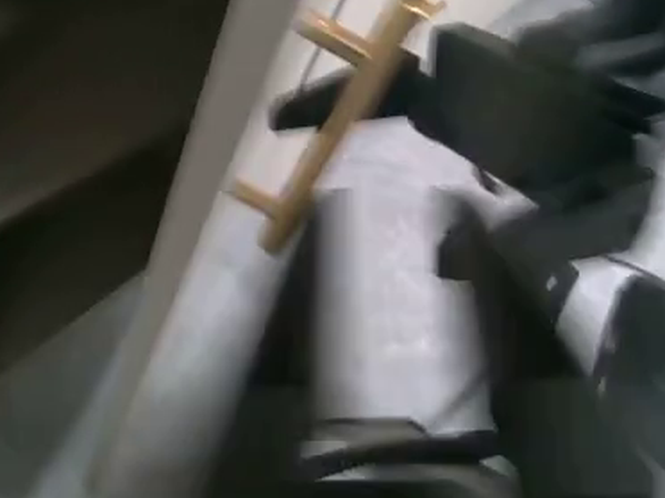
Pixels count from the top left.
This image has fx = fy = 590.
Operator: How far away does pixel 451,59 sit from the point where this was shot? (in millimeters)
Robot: Approximately 236mm.
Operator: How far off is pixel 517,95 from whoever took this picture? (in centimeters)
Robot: Approximately 22.0cm.
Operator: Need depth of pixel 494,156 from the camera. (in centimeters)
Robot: Approximately 23.5cm.
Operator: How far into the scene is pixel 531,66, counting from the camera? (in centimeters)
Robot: Approximately 21.3cm.
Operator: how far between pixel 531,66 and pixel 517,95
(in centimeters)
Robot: Approximately 1.2cm.
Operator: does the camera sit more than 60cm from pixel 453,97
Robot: No.
